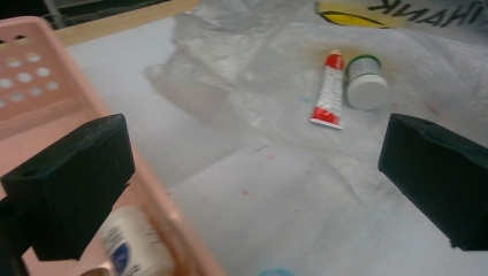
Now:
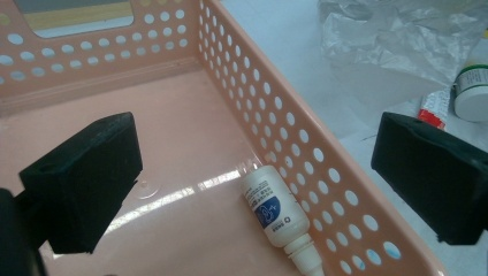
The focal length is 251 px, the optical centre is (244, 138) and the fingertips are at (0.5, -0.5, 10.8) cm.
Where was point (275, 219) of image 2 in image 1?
[125, 269]
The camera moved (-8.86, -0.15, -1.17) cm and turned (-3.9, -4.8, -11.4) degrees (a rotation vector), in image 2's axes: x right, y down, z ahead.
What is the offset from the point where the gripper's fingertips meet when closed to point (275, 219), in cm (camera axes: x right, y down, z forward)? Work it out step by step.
Match in image 1: (125, 269)
Lens distortion: small
Without the rotation = (125, 269) rotated by (3.9, 4.8, 11.4) degrees = (133, 222)
Disparity in x = 133 − 275 = -142 px
Pixels from centre = 133 − 244 = -111 px
Depth = (focal length × move right − pixels from centre × move ahead) ÷ disparity = (251 × (-8.86) − (-111) × (-1.17)) ÷ (-142) = (-2223.86 − 129.87) ÷ (-142) = -2353.73 ÷ (-142) = 16.6 cm
Right of the camera = (x − centre x) × depth ÷ focal length = (275 − 244) × 16.6 ÷ 251 = 2.1 cm
Down from the camera = (y − centre y) × depth ÷ focal length = (219 − 138) × 16.6 ÷ 251 = 5.4 cm
Offset = (right, down, depth) − fingertips = (2.1, 5.4, 16.6) − (0.5, -0.5, 10.8) = (1.6, 5.9, 5.8) cm
Between the fingers? no
